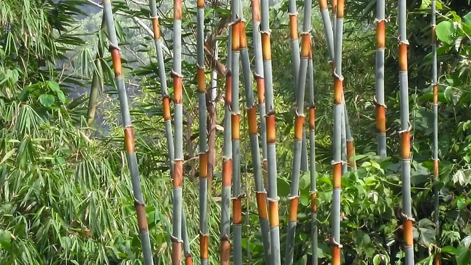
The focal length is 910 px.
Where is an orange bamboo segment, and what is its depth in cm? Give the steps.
Location: (236, 36)
Endpoints: (235, 51), (237, 21)
Size in the image = sqrt((237 - 235)^2 + (51 - 21)^2) = 30 px
Actual size ≈ 11.1 cm
Distance from the camera = focal length * actual size / size in the image = 910 * 11.1 / 30 = 336.7 cm
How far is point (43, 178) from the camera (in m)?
4.80
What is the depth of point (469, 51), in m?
4.20
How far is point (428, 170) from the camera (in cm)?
410.7
